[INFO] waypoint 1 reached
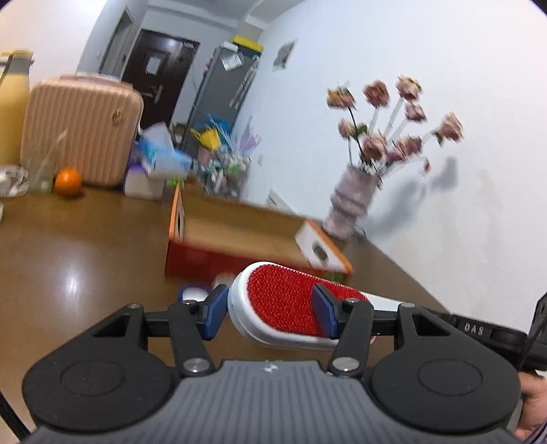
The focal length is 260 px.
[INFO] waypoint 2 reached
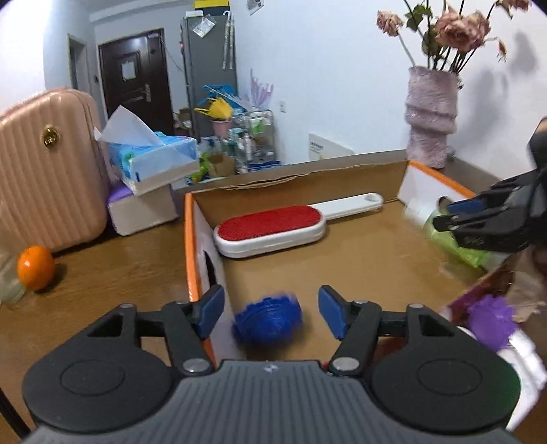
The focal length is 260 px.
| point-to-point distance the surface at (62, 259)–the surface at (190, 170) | 0.250 m |
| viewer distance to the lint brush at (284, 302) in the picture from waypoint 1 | 0.137 m |
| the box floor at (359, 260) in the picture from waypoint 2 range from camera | 0.270 m |
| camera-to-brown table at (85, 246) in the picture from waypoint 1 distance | 0.322 m |
